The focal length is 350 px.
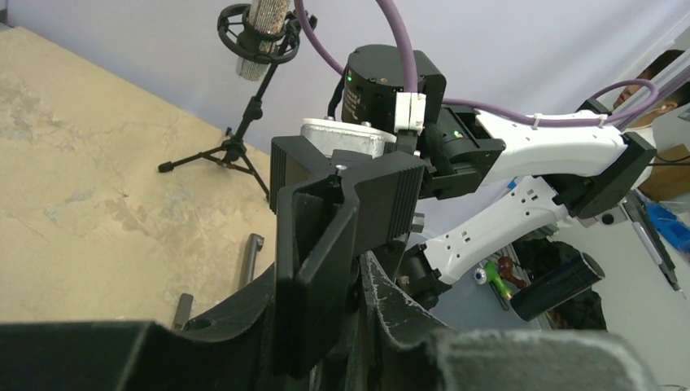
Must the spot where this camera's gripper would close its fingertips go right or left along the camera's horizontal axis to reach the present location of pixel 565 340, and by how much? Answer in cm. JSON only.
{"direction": "right", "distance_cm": 2.9}

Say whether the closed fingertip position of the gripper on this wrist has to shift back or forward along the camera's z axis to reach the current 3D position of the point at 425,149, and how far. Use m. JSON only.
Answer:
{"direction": "forward", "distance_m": 0.136}

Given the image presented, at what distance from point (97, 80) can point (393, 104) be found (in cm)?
62.4

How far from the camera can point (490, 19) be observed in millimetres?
611

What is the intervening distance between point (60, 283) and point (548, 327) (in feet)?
3.355

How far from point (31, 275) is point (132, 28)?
1.528ft

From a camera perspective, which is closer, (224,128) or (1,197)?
(1,197)

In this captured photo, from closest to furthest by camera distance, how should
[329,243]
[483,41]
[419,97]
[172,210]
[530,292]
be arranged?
[329,243], [419,97], [172,210], [483,41], [530,292]

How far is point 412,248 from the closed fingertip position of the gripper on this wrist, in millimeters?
411

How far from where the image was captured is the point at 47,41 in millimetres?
603

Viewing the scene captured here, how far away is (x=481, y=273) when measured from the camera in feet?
2.761

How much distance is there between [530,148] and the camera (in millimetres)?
333

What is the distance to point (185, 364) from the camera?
45 mm

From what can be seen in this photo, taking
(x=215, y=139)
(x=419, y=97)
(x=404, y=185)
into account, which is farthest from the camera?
(x=215, y=139)

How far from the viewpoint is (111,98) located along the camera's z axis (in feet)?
1.965

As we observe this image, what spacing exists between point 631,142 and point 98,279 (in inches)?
24.30

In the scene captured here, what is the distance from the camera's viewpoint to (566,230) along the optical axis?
155.9 cm

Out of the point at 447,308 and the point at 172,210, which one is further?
the point at 447,308

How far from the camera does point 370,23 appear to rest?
1.978 feet

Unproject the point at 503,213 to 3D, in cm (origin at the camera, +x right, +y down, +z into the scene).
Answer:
(21.1, 2.1, 48.1)

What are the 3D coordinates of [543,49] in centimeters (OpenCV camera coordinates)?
(36.3, -28.0, 65.0)

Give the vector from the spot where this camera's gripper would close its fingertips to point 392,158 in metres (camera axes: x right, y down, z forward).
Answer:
(0.025, -0.040, -0.010)

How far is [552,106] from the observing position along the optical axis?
72.3 cm

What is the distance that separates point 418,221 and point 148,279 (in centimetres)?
37.3

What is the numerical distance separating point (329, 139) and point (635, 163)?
0.384 meters

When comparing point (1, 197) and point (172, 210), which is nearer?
point (1, 197)

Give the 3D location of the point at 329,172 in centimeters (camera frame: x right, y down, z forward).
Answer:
(-0.7, -0.9, 11.7)
